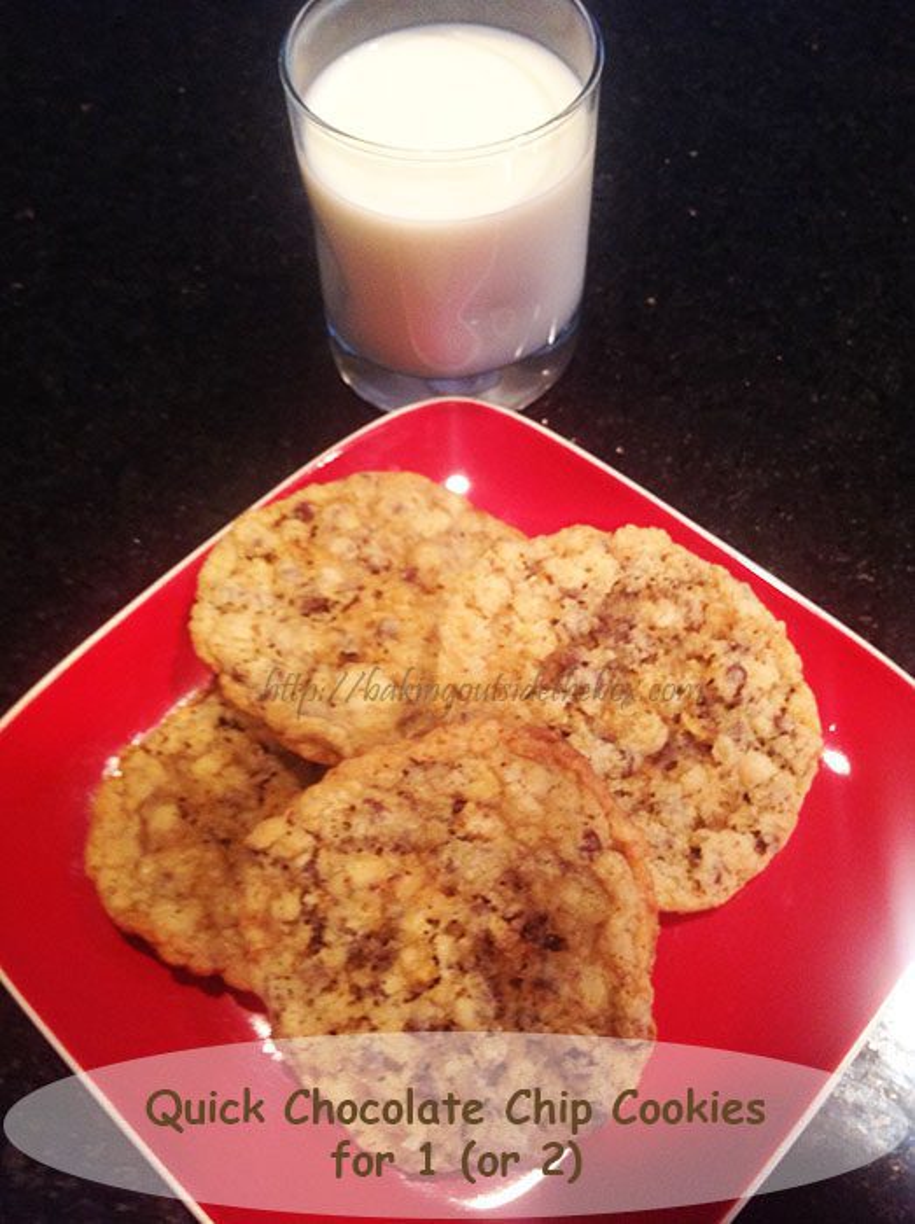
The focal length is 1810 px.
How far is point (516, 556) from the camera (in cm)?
43.6
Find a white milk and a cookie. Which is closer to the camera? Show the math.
White milk: pixel (445, 200), depth ≈ 43.5 cm
Cookie: pixel (452, 896), depth ≈ 39.3 cm
Depths: 39.3 < 43.5
Answer: cookie
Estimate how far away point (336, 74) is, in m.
0.46
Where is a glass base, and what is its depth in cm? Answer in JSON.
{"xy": [473, 387], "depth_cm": 50.7}
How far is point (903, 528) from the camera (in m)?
0.49
